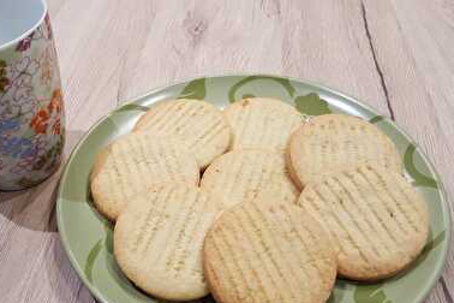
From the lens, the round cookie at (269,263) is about 0.32 m away.
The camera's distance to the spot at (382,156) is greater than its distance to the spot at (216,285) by 0.05 m.
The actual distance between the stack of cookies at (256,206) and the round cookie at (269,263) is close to 0.03 m.
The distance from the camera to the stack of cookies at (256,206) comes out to 0.34 m.
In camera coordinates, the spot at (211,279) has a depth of 0.32 m.
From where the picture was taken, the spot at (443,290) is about 0.34 m away.
